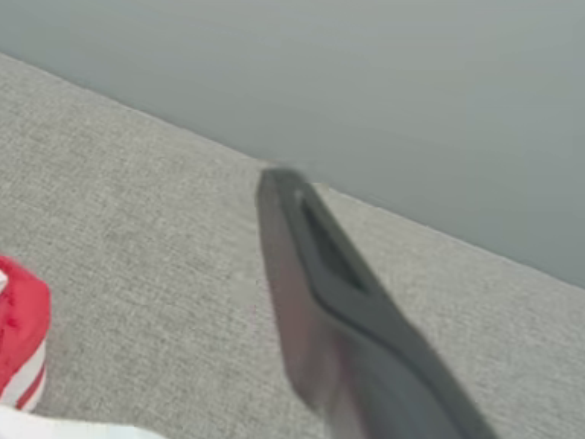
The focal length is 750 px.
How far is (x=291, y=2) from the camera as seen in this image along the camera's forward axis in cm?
47.5

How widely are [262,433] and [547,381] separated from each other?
0.116m

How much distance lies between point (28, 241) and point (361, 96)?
0.312 metres

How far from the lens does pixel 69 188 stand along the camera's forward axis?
27.2 cm

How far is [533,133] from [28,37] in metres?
0.355

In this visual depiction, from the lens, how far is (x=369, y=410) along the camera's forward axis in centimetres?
8.0

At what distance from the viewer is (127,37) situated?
523mm

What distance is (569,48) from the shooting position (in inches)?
18.16

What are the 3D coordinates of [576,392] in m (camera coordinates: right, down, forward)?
(0.095, 0.059, 0.307)

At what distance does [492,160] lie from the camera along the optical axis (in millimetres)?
529

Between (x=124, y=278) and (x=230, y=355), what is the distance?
0.043 meters

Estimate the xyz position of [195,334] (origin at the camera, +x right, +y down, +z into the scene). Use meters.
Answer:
(-0.032, 0.038, 0.252)

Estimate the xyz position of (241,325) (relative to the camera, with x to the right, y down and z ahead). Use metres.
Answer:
(-0.018, 0.036, 0.263)

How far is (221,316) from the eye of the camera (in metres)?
0.262

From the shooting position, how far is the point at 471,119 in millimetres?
509

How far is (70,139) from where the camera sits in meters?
0.291

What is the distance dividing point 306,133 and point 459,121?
0.323 ft
